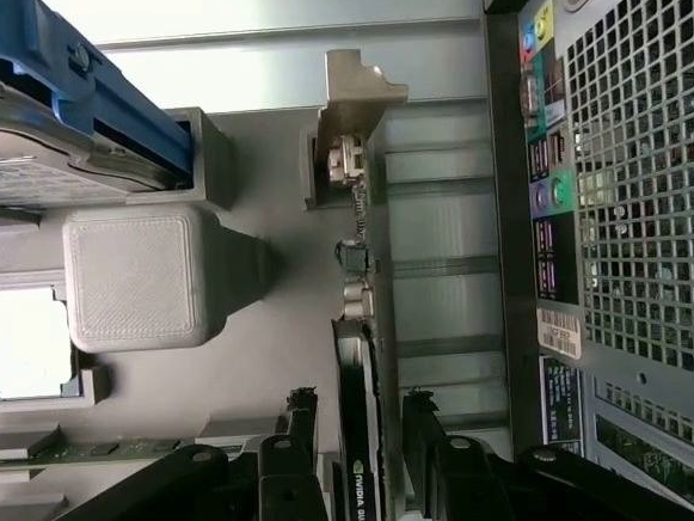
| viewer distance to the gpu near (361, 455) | 156mm |
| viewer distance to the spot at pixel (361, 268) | 164mm |
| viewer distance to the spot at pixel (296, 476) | 90mm |
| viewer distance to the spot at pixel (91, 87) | 110mm |
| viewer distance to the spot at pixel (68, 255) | 91mm |
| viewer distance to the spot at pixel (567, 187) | 188mm |
